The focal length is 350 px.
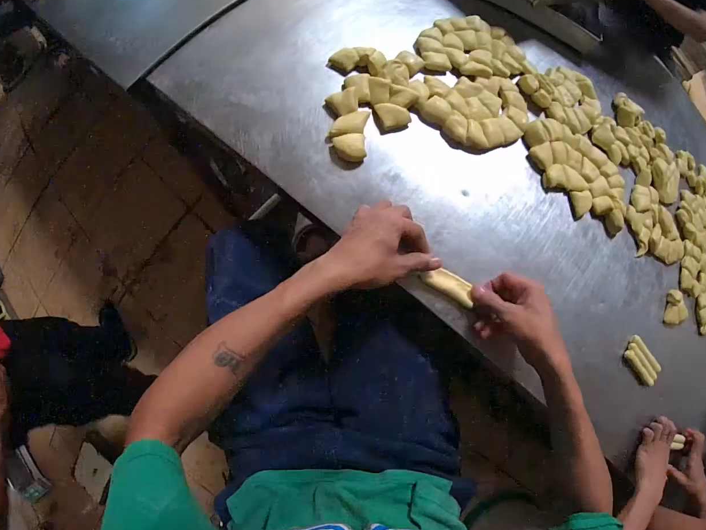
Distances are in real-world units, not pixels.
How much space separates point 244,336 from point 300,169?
0.217 metres

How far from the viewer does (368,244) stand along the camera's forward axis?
1.125ft

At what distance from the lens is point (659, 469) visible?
34.0 centimetres

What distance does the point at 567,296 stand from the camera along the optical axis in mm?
429

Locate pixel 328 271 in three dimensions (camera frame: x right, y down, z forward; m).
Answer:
(-0.024, 0.006, 0.334)

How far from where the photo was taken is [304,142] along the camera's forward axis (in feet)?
1.387

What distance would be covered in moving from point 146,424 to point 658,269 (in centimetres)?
76.4

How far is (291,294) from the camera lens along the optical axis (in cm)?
31.8

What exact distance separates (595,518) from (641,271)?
1.375 ft

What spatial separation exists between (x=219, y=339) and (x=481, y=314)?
0.298 metres

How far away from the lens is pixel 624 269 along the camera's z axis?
17.56 inches

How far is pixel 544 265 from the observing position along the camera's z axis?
43.2 centimetres

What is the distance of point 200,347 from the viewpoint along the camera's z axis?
0.280 m

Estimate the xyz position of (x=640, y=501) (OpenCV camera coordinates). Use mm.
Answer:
(437, 362, 314)

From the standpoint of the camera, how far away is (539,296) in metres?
0.351

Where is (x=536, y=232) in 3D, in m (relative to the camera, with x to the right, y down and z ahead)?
(0.249, -0.050, 0.438)
